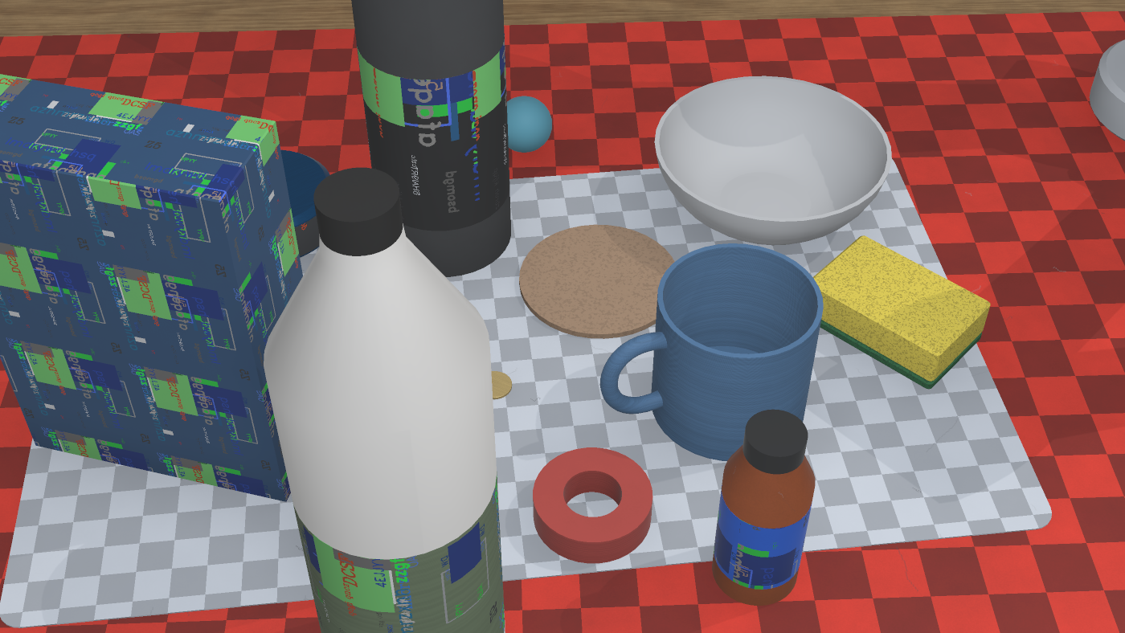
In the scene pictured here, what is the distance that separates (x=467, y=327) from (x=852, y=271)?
1.319 ft

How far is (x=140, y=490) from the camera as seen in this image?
0.798m

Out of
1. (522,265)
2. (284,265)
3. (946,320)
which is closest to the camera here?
(284,265)

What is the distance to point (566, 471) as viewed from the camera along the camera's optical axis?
78.2 cm

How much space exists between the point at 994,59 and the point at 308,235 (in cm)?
55.0

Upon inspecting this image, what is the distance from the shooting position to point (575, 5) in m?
2.819

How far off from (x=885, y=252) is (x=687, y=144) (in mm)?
167

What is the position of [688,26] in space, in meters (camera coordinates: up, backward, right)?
(0.232, -1.132, 0.100)

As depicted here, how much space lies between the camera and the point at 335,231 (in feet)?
1.618

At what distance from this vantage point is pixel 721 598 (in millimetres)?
747

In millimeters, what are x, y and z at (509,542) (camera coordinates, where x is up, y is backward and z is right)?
(-123, -772, -29)

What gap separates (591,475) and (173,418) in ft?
0.753

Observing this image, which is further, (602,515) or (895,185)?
(895,185)

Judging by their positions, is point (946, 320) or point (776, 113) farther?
point (776, 113)

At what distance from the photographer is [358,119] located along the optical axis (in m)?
1.045

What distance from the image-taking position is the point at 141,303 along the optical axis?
703mm

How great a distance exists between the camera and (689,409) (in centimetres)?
79.4

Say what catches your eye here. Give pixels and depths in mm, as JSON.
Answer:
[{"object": "mug", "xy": [730, 319], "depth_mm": 855}, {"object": "box", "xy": [144, 280], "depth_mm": 690}]
